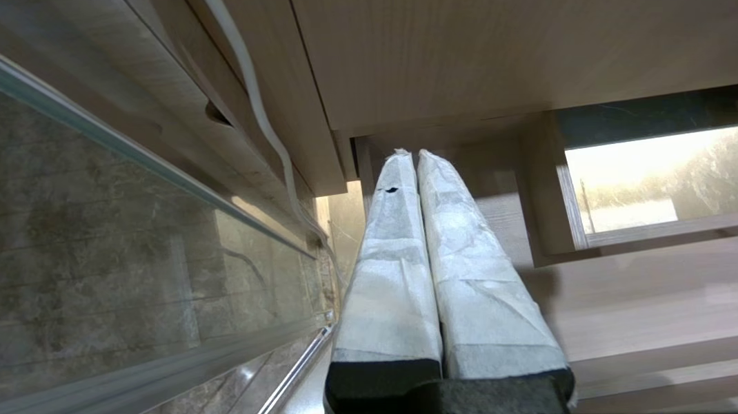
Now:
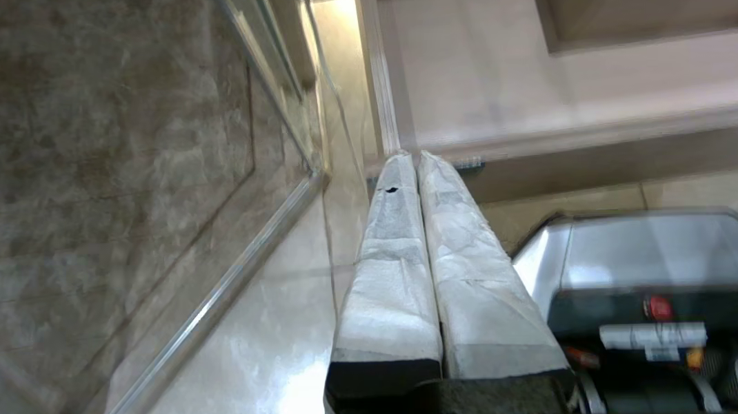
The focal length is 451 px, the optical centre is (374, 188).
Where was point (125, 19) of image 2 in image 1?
[155, 170]
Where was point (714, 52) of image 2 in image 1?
[680, 263]
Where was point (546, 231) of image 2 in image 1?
out of view
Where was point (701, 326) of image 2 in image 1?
out of view
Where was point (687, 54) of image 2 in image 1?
[657, 266]
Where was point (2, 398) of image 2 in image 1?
out of view
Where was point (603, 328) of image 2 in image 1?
out of view
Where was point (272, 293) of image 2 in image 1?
out of view
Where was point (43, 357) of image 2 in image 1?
out of view
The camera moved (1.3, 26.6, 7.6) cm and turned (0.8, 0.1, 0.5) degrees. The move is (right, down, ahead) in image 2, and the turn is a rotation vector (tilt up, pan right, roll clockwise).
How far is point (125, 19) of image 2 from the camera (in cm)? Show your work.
In image 1: (155, 170)
Lens distortion: small
With the camera's turn undone = (155, 170) rotated by (-0.8, -0.1, -0.5) degrees = (154, 178)
Shift in y = 178 - 19 = 159 px
Pixels from centre = 178 - 188 = -10 px
Depth = (focal length * move down - pixels from centre * move ahead) / shift = (451 * 26.6 - (-10) * 7.6) / 159 = (11996.6 - (-76)) / 159 = 12072.6 / 159 = 75.9 cm
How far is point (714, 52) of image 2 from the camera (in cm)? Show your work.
In image 1: (680, 263)
Lens distortion: small
With the camera's turn undone = (680, 263) rotated by (-0.8, -0.1, -0.5) degrees = (680, 267)
Shift in y = 267 - 52 = 215 px
Pixels from centre = 267 - 188 = 79 px
Depth = (focal length * move down - pixels from centre * move ahead) / shift = (451 * 26.6 - 79 * 7.6) / 215 = (11996.6 - 600.4) / 215 = 11396.2 / 215 = 53.0 cm
